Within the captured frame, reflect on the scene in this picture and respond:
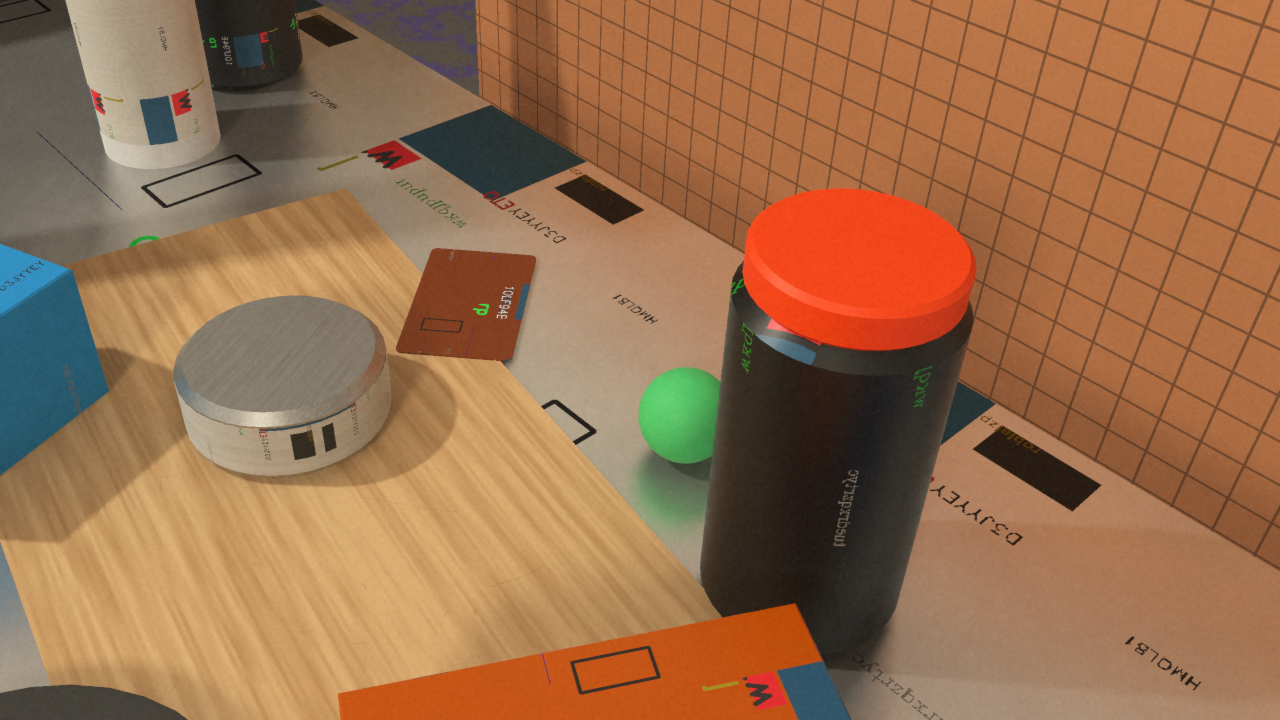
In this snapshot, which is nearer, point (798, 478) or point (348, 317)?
point (798, 478)

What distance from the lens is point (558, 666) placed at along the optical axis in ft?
1.122

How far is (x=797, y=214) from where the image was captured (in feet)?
1.234

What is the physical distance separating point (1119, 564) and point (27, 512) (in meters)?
0.426

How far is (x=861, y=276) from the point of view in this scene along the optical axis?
351mm

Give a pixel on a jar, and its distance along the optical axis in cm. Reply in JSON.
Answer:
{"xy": [833, 407], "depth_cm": 35.7}

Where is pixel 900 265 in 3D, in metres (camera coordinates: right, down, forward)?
(0.076, -0.028, 0.357)

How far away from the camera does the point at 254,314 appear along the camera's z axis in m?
0.518

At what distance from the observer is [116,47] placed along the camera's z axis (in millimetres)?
630

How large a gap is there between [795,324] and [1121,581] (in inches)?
8.24

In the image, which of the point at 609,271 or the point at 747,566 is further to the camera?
the point at 609,271

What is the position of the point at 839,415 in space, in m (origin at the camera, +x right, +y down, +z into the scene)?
(0.059, 0.016, 0.358)

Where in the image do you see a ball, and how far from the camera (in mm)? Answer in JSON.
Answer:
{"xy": [680, 414], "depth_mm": 485}

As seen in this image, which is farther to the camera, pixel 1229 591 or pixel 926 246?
pixel 1229 591

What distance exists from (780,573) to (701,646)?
0.210 ft

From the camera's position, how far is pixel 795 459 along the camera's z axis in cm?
37.4

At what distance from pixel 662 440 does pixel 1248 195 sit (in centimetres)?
40.0

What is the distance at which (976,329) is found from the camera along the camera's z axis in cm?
86.3

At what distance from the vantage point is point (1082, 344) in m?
0.801
